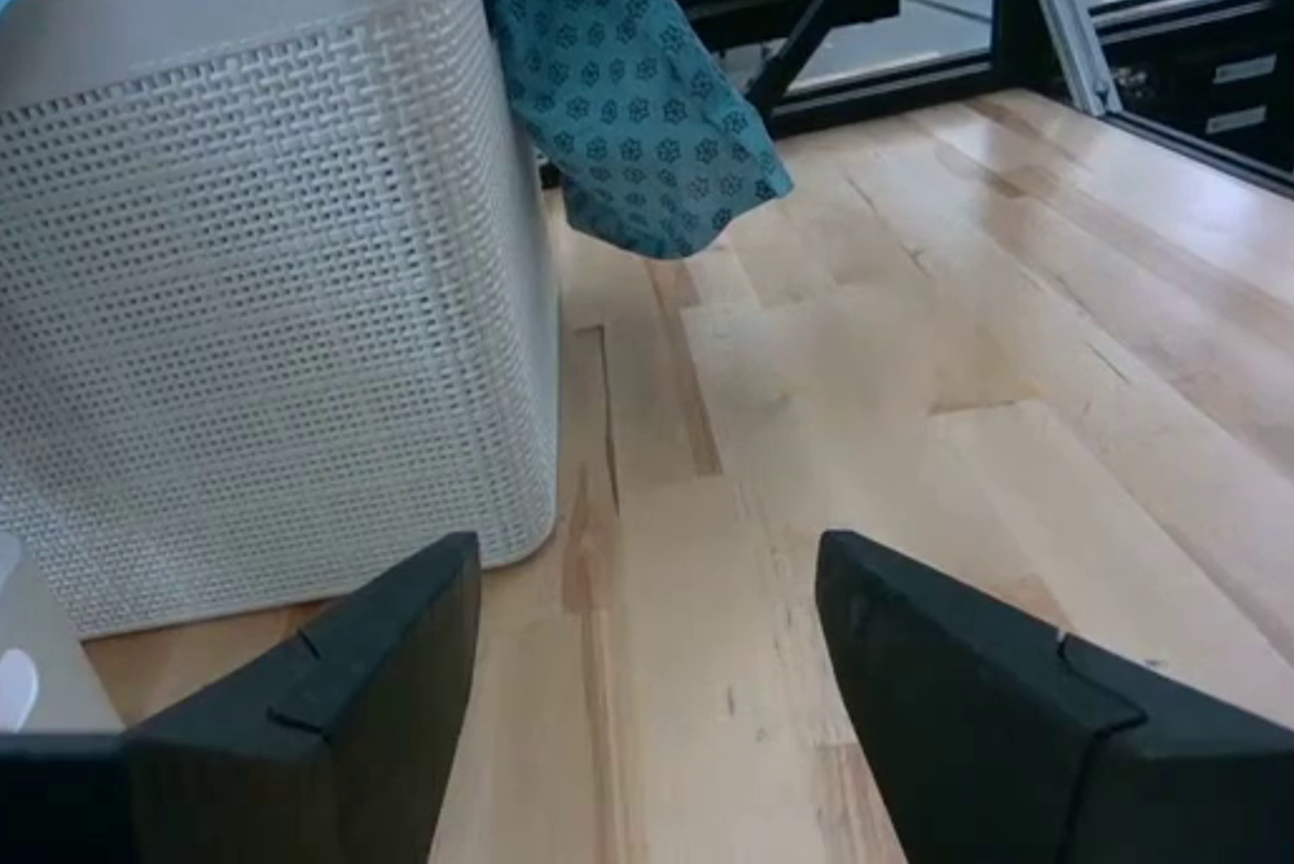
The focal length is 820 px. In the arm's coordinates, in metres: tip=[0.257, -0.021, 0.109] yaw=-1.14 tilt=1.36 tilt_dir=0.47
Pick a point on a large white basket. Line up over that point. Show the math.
Large white basket: at (222, 220)
Spot straight below the gripper: below the image
Gap right in the image: about -0.115 m
Gap up in the image: about 0.153 m
Image right, in the arm's axes = (cos(yaw), sin(yaw)) = (cos(-1.14), sin(-1.14)) = (0.418, -0.909)
Image up, in the arm's axes = (-sin(yaw), cos(yaw)) = (0.909, 0.418)
Move = gap right * image right + gap up * image up = -0.115 * (0.418, -0.909) + 0.153 * (0.909, 0.418) = (0.091, 0.168) m
Goal = tip + move = (0.257, -0.021) + (0.091, 0.168) = (0.348, 0.147) m
Length of the move = sqrt(0.091^2 + 0.168^2) = 0.191 m
Lined up before the move (within 0.02 m)? 0.191 >= 0.02, so no
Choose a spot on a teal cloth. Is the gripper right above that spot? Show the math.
Teal cloth: at (648, 129)
Spot straight below the gripper: below the image
Gap right in the image: about 0.016 m
Gap up in the image: about 0.261 m
Image right, in the arm's axes = (cos(yaw), sin(yaw)) = (cos(-1.14), sin(-1.14)) = (0.418, -0.909)
Image up, in the arm's axes = (-sin(yaw), cos(yaw)) = (0.909, 0.418)
Move = gap right * image right + gap up * image up = 0.016 * (0.418, -0.909) + 0.261 * (0.909, 0.418) = (0.244, 0.095) m
Goal = tip + move = (0.257, -0.021) + (0.244, 0.095) = (0.501, 0.074) m
Length of the move = sqrt(0.244^2 + 0.095^2) = 0.262 m
Lined up (within 0.02 m)? 0.262 >= 0.02, so no
